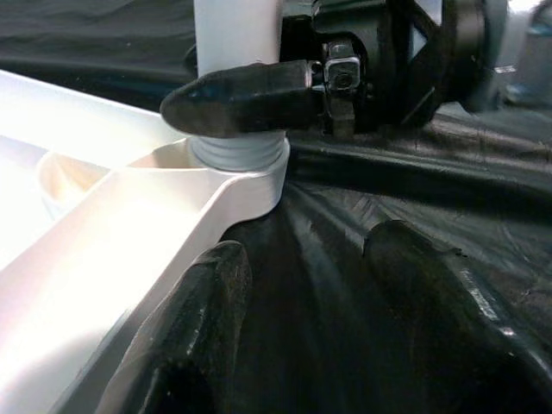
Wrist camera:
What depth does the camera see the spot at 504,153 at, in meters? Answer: Its depth is about 0.23 meters.
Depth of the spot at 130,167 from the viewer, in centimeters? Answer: About 16 centimeters.
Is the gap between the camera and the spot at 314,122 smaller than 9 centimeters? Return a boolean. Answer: False
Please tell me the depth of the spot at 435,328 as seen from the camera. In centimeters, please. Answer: Maybe 7 centimeters.
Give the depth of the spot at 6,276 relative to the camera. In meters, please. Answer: 0.12 meters.
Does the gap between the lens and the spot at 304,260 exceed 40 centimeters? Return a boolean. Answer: False
